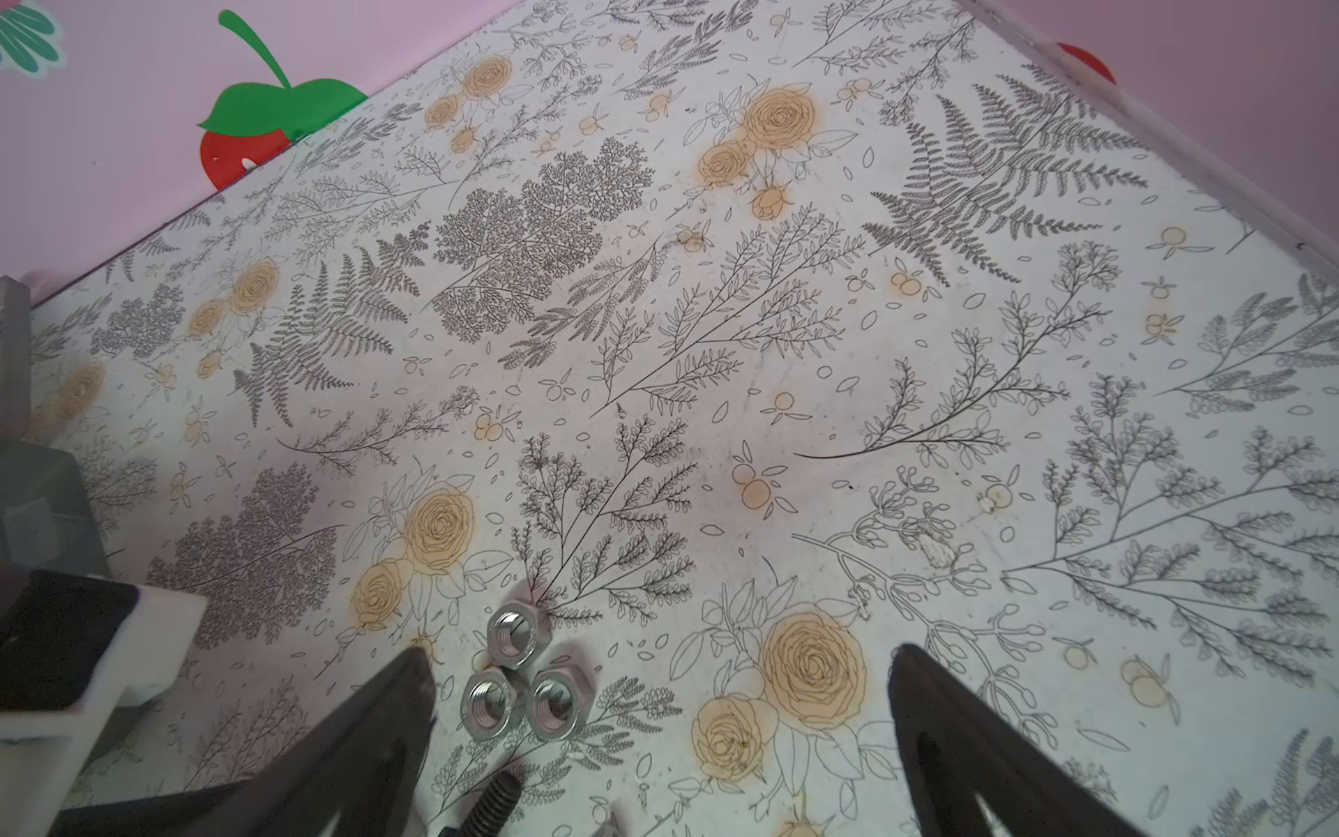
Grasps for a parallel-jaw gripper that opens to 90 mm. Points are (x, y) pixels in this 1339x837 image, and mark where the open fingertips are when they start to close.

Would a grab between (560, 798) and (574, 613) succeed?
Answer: Yes

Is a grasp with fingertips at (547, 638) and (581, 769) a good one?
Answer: No

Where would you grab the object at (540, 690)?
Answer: [[548, 760], [577, 645]]

